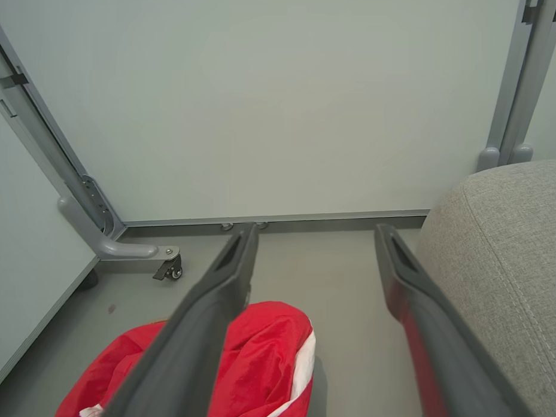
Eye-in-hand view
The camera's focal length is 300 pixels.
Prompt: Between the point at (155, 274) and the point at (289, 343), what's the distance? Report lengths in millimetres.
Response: I'd say 465 mm.

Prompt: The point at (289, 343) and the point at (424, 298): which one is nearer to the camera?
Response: The point at (424, 298) is nearer the lens.

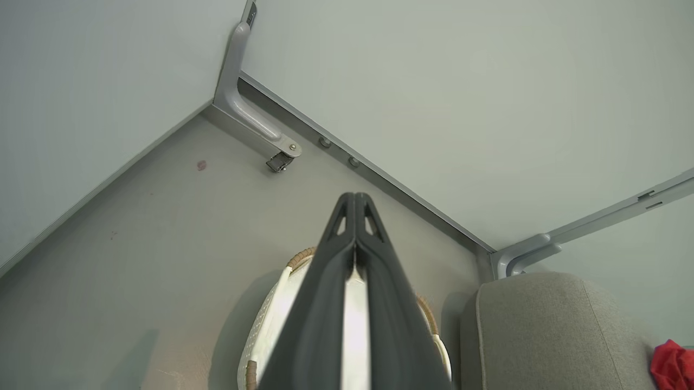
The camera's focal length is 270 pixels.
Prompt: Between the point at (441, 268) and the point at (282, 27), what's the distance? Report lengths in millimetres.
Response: I'd say 742 mm.

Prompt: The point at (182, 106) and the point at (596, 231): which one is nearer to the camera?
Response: The point at (182, 106) is nearer the lens.

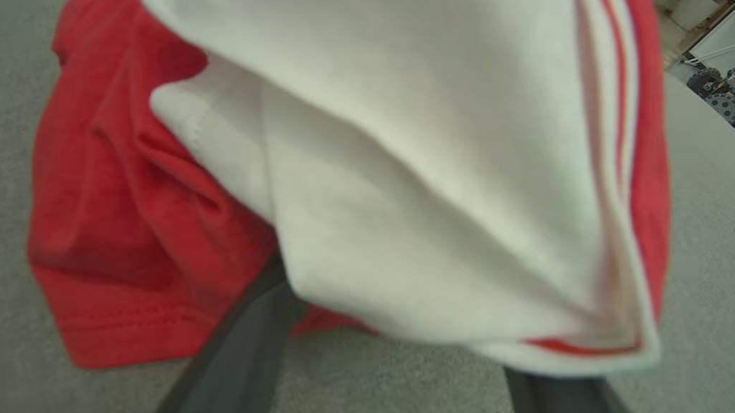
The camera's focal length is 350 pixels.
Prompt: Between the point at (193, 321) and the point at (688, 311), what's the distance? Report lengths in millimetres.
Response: I'd say 293 mm.

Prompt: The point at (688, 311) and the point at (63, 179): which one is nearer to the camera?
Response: The point at (63, 179) is nearer the lens.

